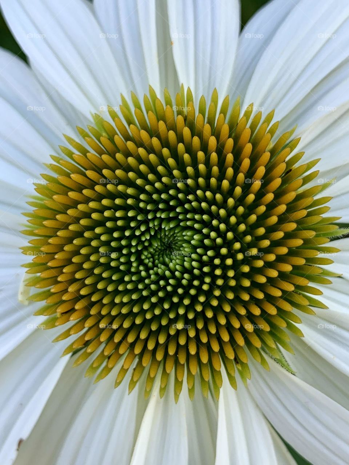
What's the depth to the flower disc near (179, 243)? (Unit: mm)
71 mm

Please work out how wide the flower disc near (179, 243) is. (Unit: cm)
3.4 cm

